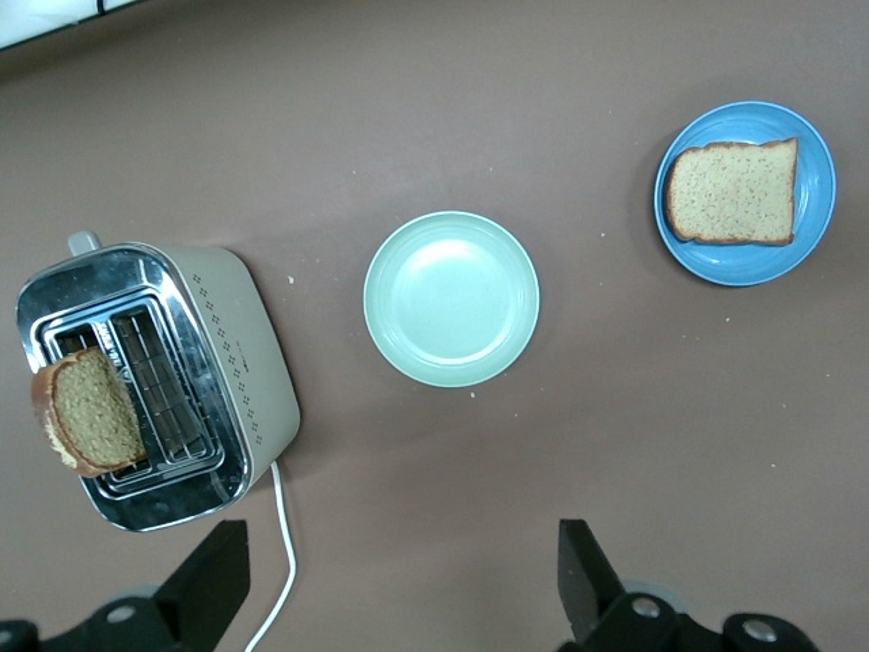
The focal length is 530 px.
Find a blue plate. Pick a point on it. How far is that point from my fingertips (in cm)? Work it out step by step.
Where the fingertips would meet: pixel (406, 530), depth ≈ 16.4 cm
Blue plate: pixel (758, 122), depth ≈ 57.7 cm
Ahead = object depth - fingertip depth = 57.7 - 16.4 = 41.3 cm
Right of the fingertips ≈ 36.4 cm
Down from the fingertips ≈ -29.4 cm
Distance = √(ahead² + right² + down²) = √(41.3² + 36.4² + (-29.4)²) = 62.4 cm
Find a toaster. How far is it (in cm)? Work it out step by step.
Location: (177, 315)
Edges: (107, 246), (222, 508)
Size in pixels = √((222 - 107)² + (508 - 246)²) = 286 px
Physical size ≈ 24.5 cm
Depth = focal length × physical size / size in pixels = 530 × 24.5 / 286 = 45.4 cm
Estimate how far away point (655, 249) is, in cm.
60.6
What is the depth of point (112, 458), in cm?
44.2
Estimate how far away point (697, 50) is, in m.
0.58
